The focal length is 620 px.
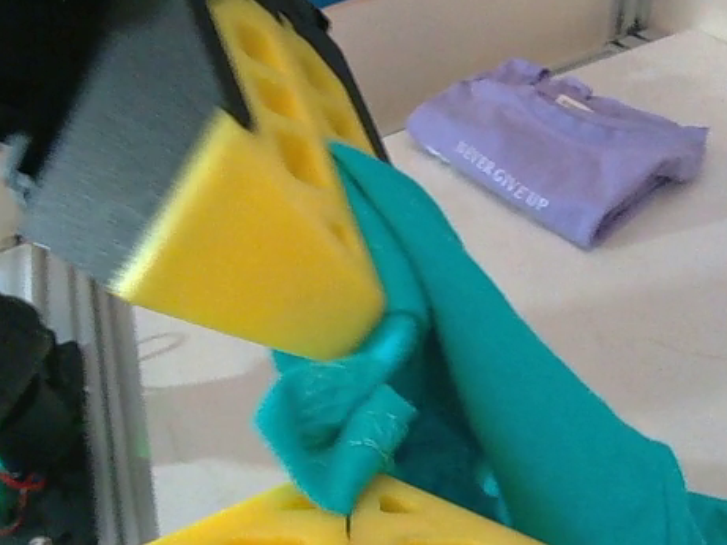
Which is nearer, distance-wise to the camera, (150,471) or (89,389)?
(150,471)

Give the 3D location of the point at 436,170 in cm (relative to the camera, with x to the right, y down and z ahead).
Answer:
(7.3, -10.3, 63.4)

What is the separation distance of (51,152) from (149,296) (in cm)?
5.0

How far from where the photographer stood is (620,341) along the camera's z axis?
45.3 cm

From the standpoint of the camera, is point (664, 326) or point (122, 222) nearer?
point (122, 222)

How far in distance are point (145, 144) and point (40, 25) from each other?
0.04 m

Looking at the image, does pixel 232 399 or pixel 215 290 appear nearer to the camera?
pixel 215 290

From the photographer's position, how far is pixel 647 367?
43.3 centimetres

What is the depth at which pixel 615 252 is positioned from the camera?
0.51 metres

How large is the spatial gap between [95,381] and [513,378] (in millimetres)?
489

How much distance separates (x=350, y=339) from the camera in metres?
0.10

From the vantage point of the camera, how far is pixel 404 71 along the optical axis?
0.74m

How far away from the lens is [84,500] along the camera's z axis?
1.388ft

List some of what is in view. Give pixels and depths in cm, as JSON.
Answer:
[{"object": "lavender folded garment", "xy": [568, 155], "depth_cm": 55.4}]

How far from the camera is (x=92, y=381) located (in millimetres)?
513

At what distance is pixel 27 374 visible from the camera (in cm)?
39.3

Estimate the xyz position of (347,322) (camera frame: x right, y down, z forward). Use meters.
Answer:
(-0.003, 0.008, 0.097)

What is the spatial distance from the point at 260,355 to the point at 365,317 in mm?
417
